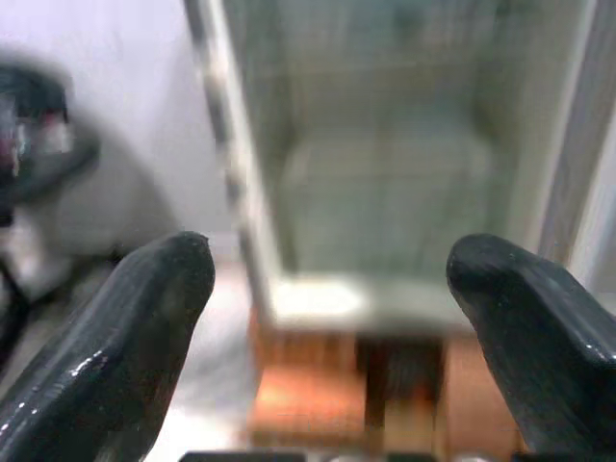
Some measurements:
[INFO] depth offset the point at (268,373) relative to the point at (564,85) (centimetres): 36.4
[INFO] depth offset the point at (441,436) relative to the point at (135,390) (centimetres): 57.4
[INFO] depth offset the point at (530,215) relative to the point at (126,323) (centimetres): 41.8
